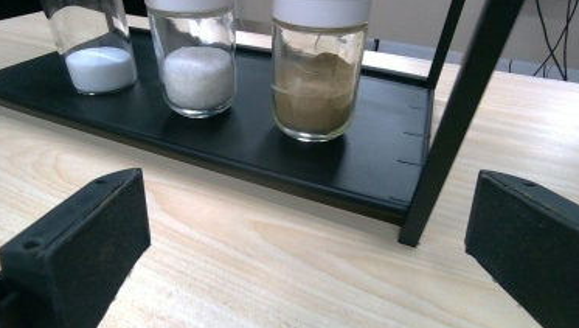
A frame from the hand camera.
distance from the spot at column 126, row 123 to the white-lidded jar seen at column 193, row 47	8 cm
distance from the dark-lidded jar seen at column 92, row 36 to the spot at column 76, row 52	2 cm
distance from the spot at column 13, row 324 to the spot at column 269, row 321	12 cm
